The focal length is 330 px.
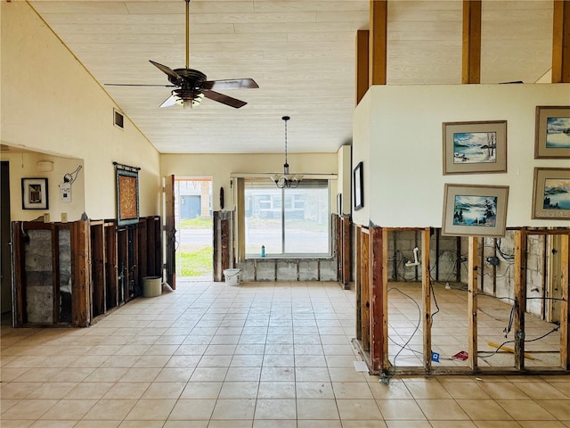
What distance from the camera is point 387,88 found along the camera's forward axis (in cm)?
318

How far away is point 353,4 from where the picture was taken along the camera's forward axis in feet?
11.5

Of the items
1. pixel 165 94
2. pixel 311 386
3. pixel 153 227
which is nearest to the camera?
pixel 311 386

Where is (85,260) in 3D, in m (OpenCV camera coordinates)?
(-2.89, 0.68, 4.70)

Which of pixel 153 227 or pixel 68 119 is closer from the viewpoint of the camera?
pixel 68 119

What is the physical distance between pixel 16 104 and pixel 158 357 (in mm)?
3170

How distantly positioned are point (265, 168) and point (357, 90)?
4015 mm

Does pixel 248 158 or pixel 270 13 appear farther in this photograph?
pixel 248 158

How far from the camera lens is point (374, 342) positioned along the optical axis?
327 cm

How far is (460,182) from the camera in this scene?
3.16m

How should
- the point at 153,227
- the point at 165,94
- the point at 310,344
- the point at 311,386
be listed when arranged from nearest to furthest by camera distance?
the point at 311,386
the point at 310,344
the point at 165,94
the point at 153,227

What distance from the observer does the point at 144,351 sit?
3.88m

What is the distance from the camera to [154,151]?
727 centimetres

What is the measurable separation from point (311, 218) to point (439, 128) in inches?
190

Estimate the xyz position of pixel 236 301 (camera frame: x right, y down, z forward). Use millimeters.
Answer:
(-889, 1607, 5957)

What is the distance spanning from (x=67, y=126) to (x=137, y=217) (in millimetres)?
2312

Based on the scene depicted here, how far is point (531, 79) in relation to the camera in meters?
4.78

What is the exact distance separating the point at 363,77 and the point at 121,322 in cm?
486

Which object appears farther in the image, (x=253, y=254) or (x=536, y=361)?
(x=253, y=254)

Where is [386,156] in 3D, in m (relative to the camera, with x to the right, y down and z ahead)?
(1.00, -0.56, 3.20)

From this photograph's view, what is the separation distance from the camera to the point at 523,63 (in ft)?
14.4

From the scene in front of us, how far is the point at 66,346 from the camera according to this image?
405cm

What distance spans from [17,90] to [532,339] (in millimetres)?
6800
